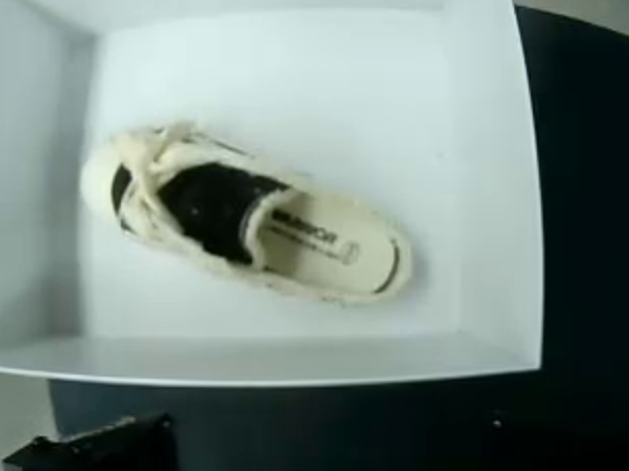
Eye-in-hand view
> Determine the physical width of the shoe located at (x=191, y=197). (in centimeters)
Around 8cm
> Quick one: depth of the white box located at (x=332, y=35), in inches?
Around 13in
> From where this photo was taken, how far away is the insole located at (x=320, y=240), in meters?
Around 0.31m
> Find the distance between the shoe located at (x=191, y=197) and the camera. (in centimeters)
Around 28cm
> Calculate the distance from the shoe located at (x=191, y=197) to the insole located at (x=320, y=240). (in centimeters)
Around 10cm
